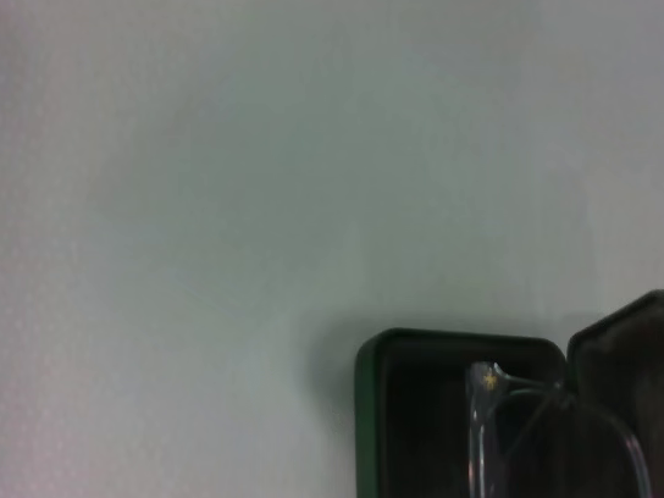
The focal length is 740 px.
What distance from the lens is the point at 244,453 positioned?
0.22m

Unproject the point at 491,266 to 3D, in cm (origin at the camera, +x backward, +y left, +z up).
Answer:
(-26.6, -5.7, -0.6)

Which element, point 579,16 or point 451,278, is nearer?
point 451,278

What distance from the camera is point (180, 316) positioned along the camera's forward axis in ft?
0.75

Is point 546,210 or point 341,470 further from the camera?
point 546,210

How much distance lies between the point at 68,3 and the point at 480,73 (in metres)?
0.15

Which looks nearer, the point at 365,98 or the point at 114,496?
the point at 114,496

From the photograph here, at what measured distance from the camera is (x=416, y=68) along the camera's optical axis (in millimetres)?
285

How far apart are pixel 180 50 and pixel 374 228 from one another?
0.299ft

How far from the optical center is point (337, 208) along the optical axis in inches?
10.10

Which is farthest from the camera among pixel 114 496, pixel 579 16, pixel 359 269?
pixel 579 16

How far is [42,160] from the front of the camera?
232mm

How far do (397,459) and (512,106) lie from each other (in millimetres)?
147

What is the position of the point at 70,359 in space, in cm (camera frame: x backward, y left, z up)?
(-21.5, 7.6, -3.2)

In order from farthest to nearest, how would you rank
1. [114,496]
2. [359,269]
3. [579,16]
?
[579,16] > [359,269] > [114,496]

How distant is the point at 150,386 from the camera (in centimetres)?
21.9

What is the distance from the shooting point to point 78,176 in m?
0.23

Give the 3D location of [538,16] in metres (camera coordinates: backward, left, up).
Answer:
(-0.310, -0.086, 0.096)

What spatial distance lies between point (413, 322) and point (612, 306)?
0.08 meters

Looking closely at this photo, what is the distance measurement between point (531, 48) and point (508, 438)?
0.529 feet

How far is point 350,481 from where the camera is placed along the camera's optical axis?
0.23 meters

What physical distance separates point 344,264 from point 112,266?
7.5 centimetres

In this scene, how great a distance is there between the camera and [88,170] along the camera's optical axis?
9.27 inches
